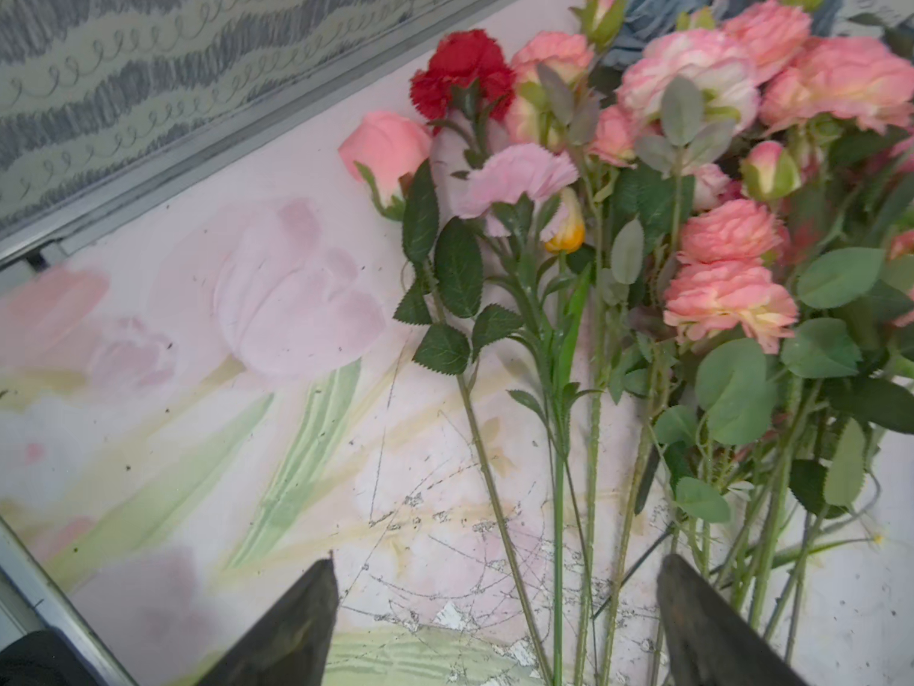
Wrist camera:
Suppose the red carnation at (x=468, y=58) is to be moved into the pink flower at (x=849, y=79)'s column of the photo. Is the needed shift toward the left? Answer: no
Suppose a bug flipped the camera feed horizontally. Would the red carnation at (x=468, y=58) then show up to the left or right of the pale pink carnation at (x=724, y=294)? Answer: right
Which is nearer to bumping into the bottom border of the picture: the pale pink carnation at (x=724, y=294) or the red carnation at (x=468, y=58)? Answer: the pale pink carnation
